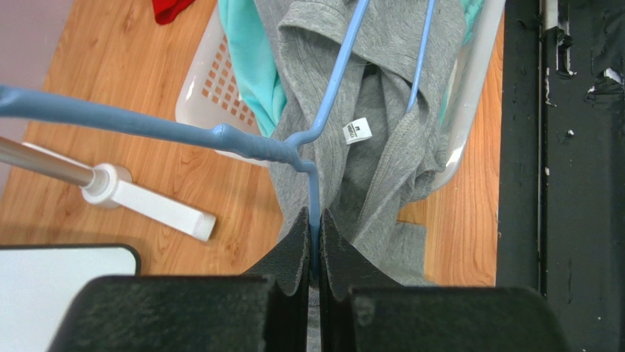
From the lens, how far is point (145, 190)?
418mm

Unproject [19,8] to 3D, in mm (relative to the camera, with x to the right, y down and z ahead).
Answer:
(-470, -267, 535)

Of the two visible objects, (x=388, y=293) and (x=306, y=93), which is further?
(x=306, y=93)

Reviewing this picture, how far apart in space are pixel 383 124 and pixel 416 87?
32 mm

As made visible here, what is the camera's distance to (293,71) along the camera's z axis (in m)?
0.213

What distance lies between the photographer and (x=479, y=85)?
240 millimetres

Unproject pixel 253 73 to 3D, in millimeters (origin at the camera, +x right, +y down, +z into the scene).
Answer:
(-54, -94, 303)

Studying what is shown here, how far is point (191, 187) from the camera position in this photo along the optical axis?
0.424 m

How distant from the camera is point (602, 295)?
26.9cm

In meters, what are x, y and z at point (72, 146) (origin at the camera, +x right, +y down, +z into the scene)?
(-0.370, -0.045, 0.510)

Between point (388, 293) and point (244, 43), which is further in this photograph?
point (244, 43)

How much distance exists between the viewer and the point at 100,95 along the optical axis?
1.704 ft

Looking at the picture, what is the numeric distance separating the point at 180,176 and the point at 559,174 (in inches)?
16.73

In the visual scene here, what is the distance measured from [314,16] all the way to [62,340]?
0.679ft

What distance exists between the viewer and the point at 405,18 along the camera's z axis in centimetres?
23.4

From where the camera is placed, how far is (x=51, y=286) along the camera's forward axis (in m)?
0.355

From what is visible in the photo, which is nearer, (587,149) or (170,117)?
(587,149)

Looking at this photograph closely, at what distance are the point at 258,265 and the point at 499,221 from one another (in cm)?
29.8

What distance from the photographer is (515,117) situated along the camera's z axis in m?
0.334

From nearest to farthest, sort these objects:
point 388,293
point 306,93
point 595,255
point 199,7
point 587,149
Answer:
point 388,293, point 306,93, point 595,255, point 587,149, point 199,7

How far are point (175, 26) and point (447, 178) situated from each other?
476mm

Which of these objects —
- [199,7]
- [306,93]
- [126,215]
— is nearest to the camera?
[306,93]

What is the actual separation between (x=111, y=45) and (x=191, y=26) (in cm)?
15.5
